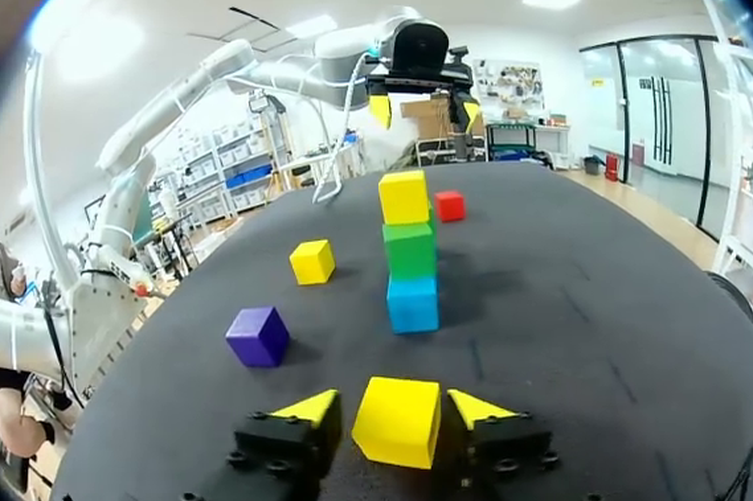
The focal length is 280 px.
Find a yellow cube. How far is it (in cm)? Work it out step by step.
Location: (312, 263)
Edge pixels: (292, 267), (333, 259)
Apparent span = √((333 - 292)² + (267 - 259)²) = 42 px
Physical span ≈ 3.9 cm
Distance from the camera = focal length · physical span / apparent span = 280 · 3.9 / 42 = 26.0 cm
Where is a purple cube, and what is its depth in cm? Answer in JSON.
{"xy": [257, 335], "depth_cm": 15.4}
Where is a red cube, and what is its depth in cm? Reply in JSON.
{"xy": [449, 202], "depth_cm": 32.1}
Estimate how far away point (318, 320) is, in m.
0.21
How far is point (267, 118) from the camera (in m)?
3.33
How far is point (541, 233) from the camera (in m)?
0.28
